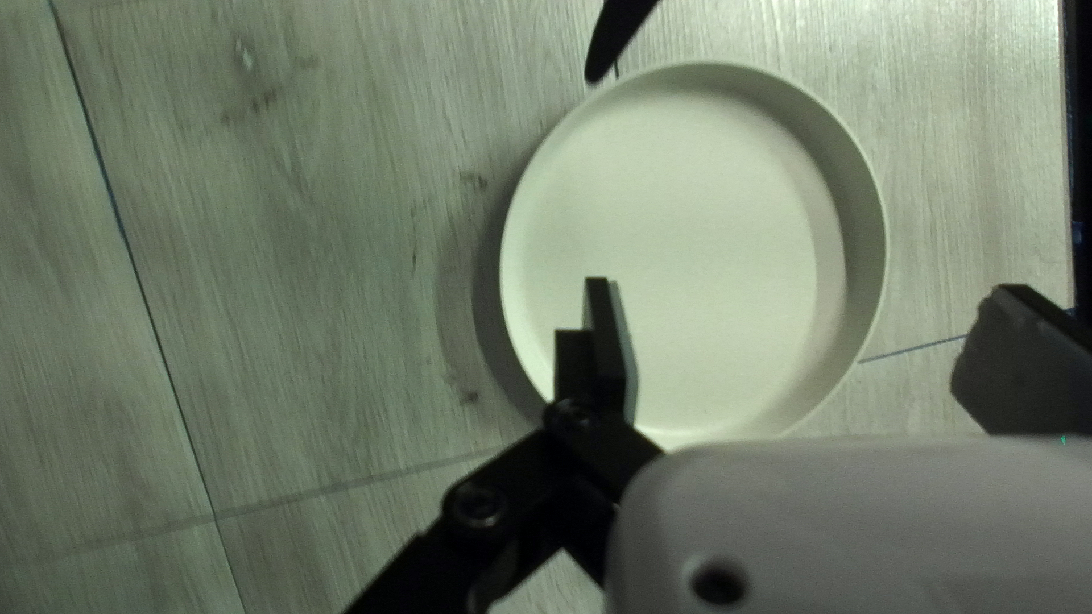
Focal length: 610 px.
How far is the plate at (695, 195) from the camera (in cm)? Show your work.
True span ≈ 25.3 cm
Edge pixels: (520, 179), (872, 325)
Span in the image = √((872 - 520)² + (325 - 179)²) = 381 px
Distance from the camera = focal length × true span / span in the image = 610 × 25.3 / 381 = 40.5 cm
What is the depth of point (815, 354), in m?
0.423
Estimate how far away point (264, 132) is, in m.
0.369
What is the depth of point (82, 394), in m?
0.383
